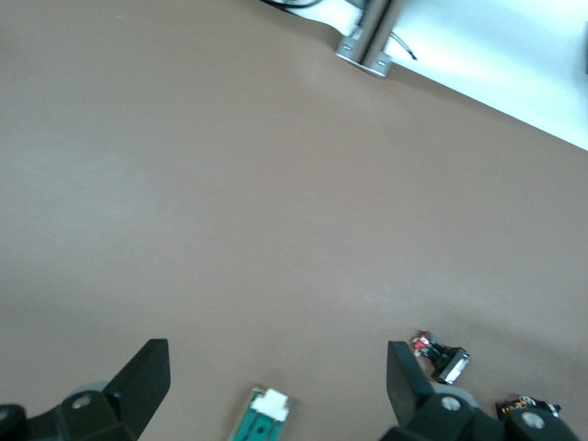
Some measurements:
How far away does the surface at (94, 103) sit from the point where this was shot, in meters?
0.514
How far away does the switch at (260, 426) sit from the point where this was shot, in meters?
0.411
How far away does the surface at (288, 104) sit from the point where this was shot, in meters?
0.546
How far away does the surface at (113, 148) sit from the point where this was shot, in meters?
0.503
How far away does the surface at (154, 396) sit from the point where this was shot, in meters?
0.138
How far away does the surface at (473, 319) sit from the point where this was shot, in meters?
0.510
